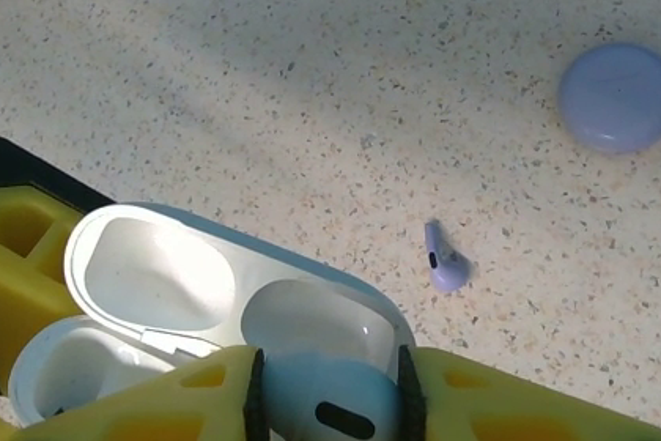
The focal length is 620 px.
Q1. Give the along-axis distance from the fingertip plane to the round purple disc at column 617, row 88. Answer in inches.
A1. 7.1 inches

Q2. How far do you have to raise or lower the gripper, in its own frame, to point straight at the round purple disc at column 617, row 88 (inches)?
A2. Down: 0.8 inches

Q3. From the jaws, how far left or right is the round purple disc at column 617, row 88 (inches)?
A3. Right: 4.8 inches

